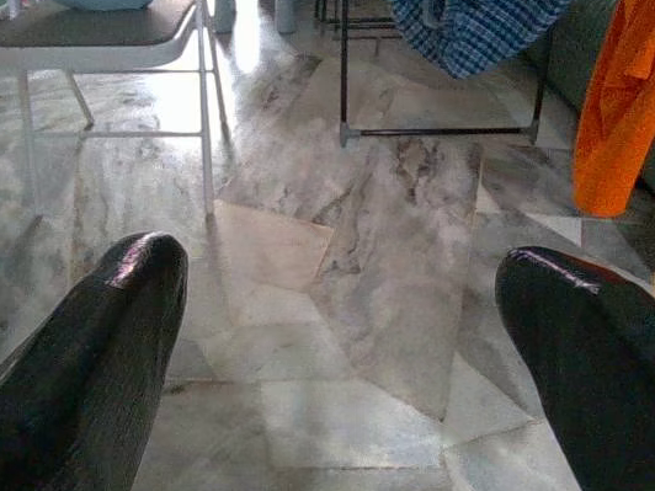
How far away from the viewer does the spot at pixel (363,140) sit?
1.267 m
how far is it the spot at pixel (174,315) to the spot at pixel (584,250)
1.092 m
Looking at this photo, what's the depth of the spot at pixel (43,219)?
0.993 m
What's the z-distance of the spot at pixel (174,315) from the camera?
0.096 m
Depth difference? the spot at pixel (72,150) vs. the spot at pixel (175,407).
0.409 m
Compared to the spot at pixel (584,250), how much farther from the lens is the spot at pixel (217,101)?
0.198 m
